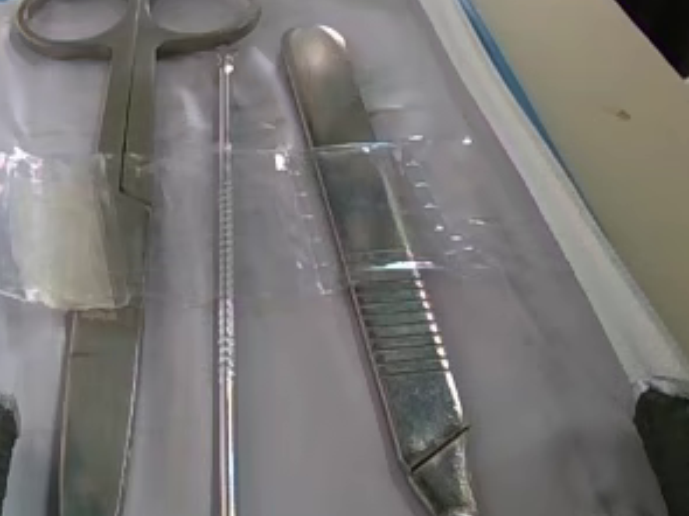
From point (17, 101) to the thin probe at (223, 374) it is 2.5 inches.
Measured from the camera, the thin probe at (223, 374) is 4.4 inches away.
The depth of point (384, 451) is 4.1 inches.
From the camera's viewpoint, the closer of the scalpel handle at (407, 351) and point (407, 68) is the scalpel handle at (407, 351).
